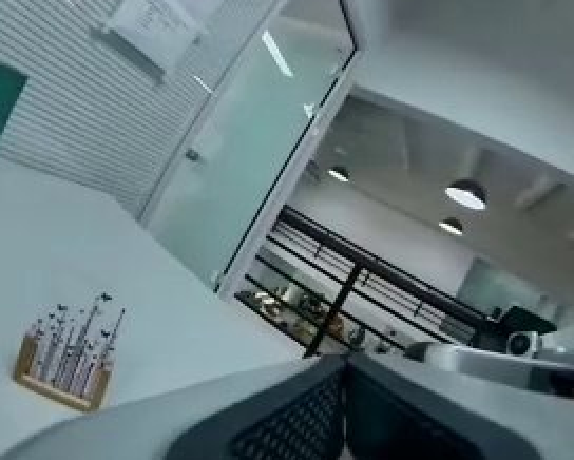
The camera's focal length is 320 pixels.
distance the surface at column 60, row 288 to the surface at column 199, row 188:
1276 millimeters
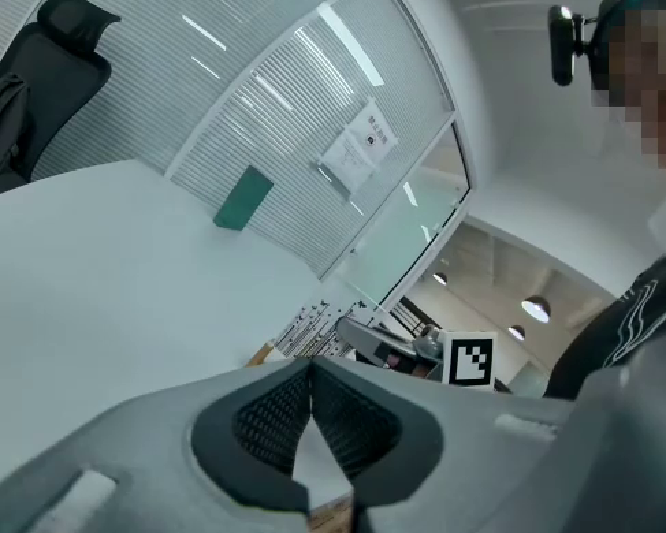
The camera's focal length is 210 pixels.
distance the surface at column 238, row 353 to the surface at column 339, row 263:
1170 millimeters
